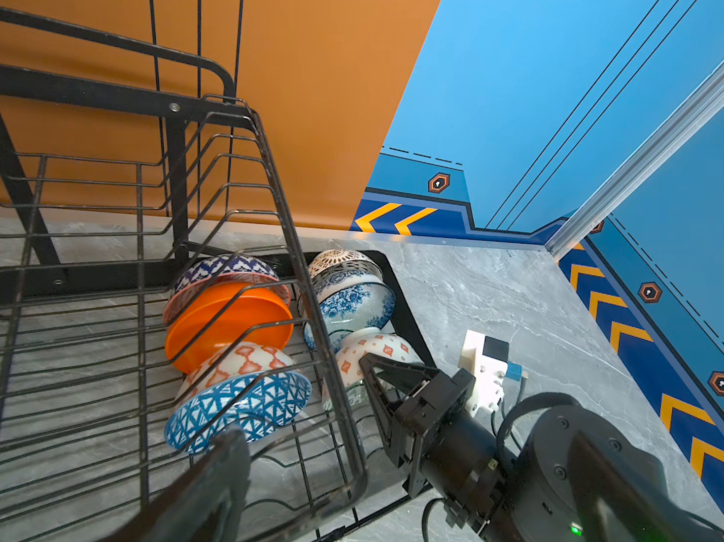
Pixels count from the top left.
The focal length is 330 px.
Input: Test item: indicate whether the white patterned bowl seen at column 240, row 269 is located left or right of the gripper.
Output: Confirmed: left.
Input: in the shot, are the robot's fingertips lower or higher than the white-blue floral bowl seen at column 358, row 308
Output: The robot's fingertips are lower in the shot.
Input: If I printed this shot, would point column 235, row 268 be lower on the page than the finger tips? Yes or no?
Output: No.
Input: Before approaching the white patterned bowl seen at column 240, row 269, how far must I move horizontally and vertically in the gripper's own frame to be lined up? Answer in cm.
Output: Move 16 centimetres left and 6 centimetres down.
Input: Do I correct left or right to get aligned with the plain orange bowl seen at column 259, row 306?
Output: Left, judging by the image.
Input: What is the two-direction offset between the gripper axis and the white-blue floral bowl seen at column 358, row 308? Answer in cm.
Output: You'd move 7 centimetres left and 17 centimetres down.
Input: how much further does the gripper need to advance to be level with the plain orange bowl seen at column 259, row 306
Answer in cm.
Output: About 21 centimetres, forward only.
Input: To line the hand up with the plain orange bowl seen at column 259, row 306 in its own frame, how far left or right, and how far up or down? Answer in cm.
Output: Shift 14 centimetres left and 9 centimetres down.
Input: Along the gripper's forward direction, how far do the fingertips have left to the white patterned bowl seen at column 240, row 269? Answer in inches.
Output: 9 inches in the pointing direction.
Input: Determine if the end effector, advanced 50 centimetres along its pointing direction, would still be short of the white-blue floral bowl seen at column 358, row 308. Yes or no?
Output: No
